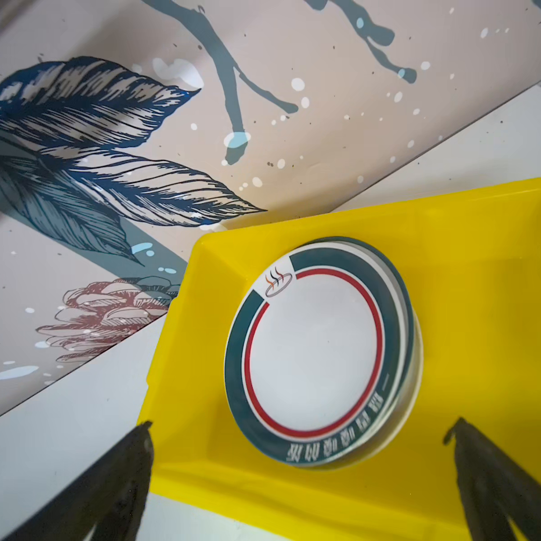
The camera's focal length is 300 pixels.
TCP to the stacked plates at column 315, row 356 along tool axis: 6.0 inches
gripper lateral delta to the stacked plates at column 315, row 356: 0.5 inches to the right
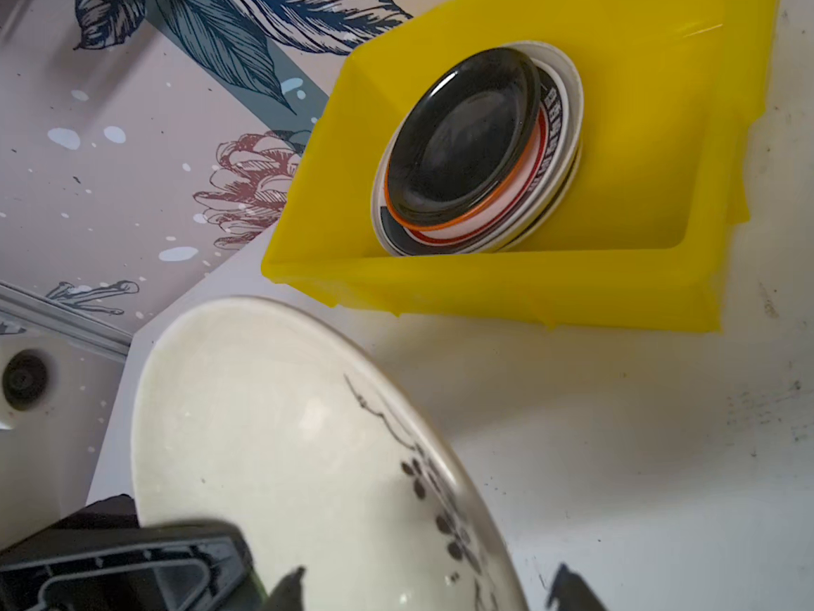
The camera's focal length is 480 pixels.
TCP to the dark plate at column 459, row 145 along tool axis: 14.2 inches
gripper lateral delta to the dark plate at column 459, row 145: 1.2 inches to the right
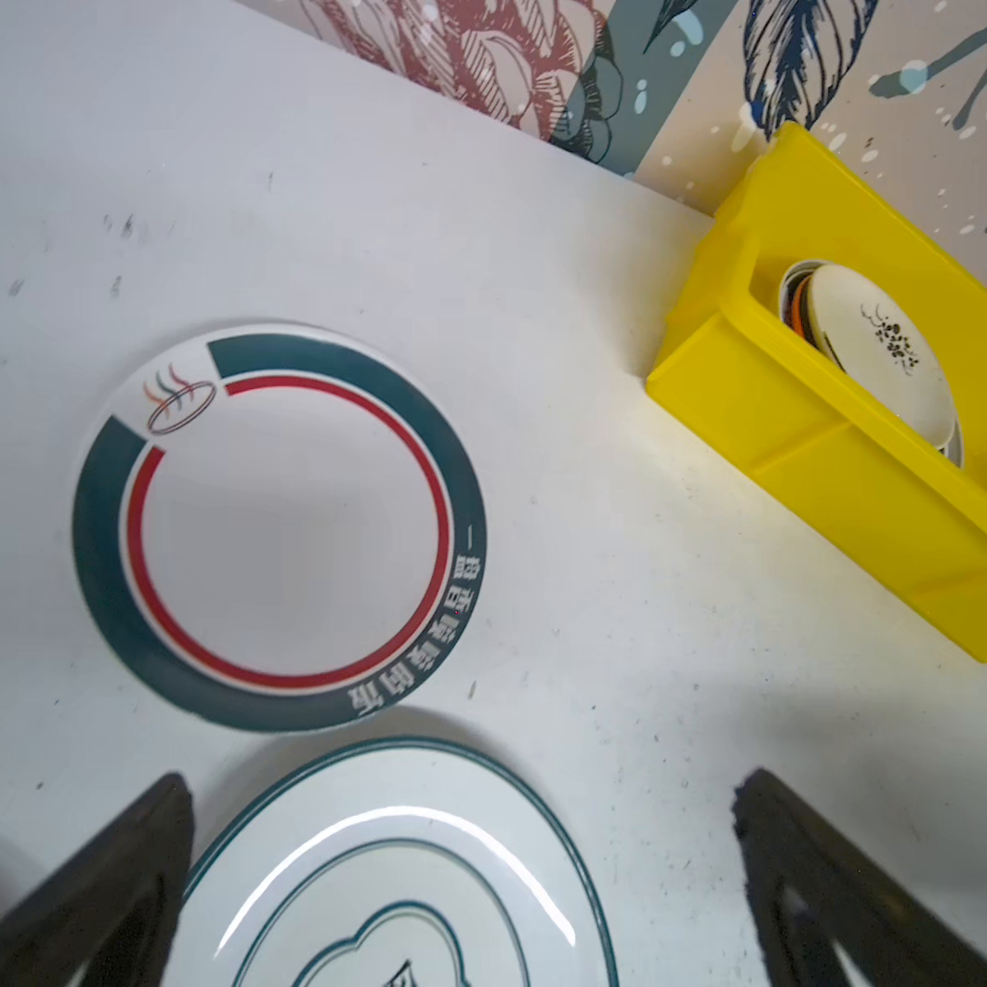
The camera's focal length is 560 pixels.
TCP to the yellow plastic bin at column 873, row 478 along tool axis: 9.8 inches
gripper lateral delta to the yellow plastic bin at column 873, row 478: 10.4 inches to the right
